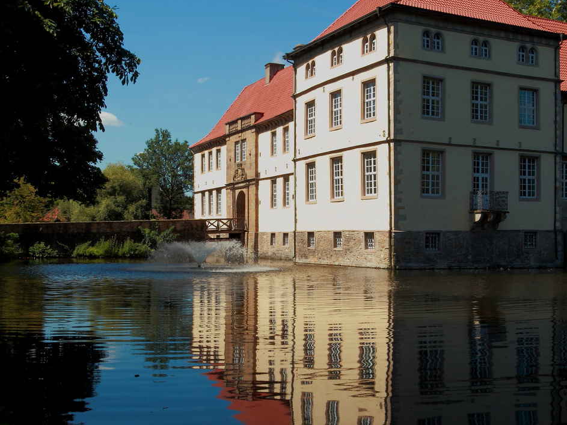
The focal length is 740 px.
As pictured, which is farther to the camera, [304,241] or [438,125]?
[304,241]

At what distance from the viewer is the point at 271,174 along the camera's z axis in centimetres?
4489

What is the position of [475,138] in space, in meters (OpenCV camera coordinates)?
(8.49, -3.27, 32.58)

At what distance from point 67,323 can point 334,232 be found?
23.7 meters

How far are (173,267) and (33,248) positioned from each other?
1559 centimetres

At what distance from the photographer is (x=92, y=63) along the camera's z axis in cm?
1943

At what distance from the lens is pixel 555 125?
113 ft

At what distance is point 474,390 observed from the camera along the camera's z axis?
6.44m

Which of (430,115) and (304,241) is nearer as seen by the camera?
(430,115)

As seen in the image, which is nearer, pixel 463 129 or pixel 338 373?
pixel 338 373

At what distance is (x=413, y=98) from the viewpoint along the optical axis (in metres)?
31.2

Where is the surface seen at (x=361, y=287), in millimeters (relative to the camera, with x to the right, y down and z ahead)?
(2095, 2013, 19930)

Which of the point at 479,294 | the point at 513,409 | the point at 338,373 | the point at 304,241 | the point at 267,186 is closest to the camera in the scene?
the point at 513,409

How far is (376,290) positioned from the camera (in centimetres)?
1849

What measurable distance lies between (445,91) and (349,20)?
233 inches

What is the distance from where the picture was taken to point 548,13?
48090mm

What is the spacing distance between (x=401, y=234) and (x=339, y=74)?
870 centimetres

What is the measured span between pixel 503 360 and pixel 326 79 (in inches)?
1144

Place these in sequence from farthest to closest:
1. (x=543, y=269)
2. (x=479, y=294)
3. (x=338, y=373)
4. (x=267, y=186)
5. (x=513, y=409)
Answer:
(x=267, y=186) → (x=543, y=269) → (x=479, y=294) → (x=338, y=373) → (x=513, y=409)

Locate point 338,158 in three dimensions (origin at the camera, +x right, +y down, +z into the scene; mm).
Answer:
(2591, -2513, 35168)

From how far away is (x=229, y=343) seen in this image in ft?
31.5

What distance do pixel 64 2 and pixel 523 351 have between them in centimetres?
1393

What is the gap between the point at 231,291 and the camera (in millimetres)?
18002
